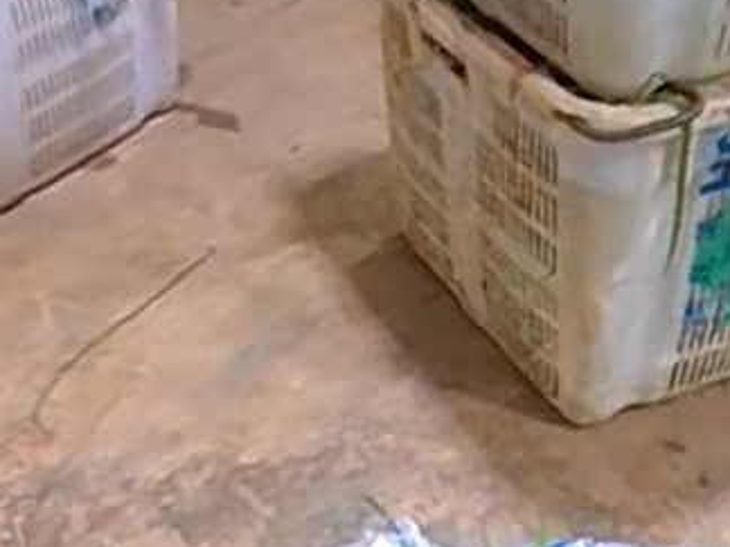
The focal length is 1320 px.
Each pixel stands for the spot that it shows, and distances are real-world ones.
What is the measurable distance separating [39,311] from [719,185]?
73.0 centimetres

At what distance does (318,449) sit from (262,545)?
0.114m

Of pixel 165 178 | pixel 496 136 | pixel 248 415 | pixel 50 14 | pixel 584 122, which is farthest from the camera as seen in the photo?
pixel 165 178

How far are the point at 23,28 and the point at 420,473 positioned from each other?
0.653 metres

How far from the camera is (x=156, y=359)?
1.361 meters

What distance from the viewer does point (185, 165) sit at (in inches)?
64.64

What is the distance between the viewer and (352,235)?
150.4cm

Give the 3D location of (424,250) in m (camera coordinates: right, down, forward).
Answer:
(0.065, -0.024, 1.423)

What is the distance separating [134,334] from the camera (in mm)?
1387

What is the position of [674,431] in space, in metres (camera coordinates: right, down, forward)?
(0.295, 0.151, 1.246)

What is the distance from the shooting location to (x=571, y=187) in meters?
1.077

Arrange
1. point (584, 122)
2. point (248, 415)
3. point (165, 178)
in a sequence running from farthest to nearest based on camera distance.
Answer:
point (165, 178)
point (248, 415)
point (584, 122)

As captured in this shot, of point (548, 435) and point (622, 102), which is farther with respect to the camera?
point (548, 435)

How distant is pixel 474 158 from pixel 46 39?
1.745 ft

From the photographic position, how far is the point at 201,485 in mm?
1224

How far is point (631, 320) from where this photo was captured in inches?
45.61

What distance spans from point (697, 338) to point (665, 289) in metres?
0.091

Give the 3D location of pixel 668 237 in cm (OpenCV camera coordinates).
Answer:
(25.7, -3.0, 110.4)

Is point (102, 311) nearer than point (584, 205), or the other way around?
point (584, 205)

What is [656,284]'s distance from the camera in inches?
44.95

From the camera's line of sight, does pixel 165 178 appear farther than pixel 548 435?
Yes

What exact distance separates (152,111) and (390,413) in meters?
0.607

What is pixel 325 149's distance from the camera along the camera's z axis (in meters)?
1.658
